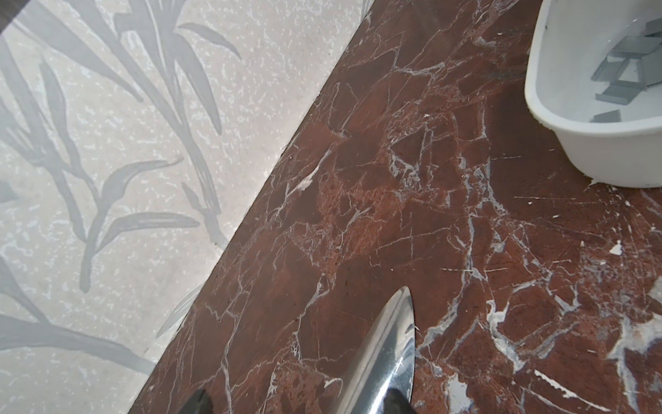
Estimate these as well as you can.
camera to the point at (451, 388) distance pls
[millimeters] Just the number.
214
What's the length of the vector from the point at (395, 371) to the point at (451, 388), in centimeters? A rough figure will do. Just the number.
4
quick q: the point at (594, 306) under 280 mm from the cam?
Yes
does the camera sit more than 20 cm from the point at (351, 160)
Yes
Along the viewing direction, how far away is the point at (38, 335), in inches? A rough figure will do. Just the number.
15
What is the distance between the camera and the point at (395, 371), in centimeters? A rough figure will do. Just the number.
23
